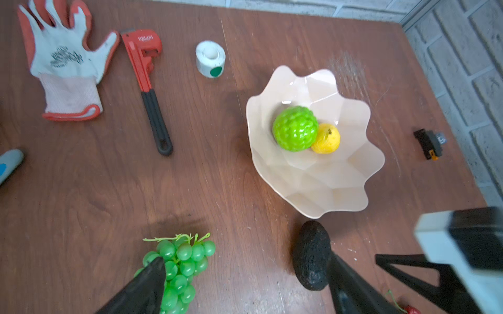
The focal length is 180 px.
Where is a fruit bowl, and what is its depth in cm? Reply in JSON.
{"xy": [320, 182], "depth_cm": 32.2}
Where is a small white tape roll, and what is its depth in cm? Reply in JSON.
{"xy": [210, 54], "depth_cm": 32.6}
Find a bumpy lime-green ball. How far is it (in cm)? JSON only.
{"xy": [296, 123], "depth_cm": 27.4}
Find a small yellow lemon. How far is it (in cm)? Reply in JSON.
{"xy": [327, 142], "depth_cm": 31.0}
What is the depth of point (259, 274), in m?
0.28
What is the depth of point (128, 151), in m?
0.27
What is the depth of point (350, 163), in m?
0.34
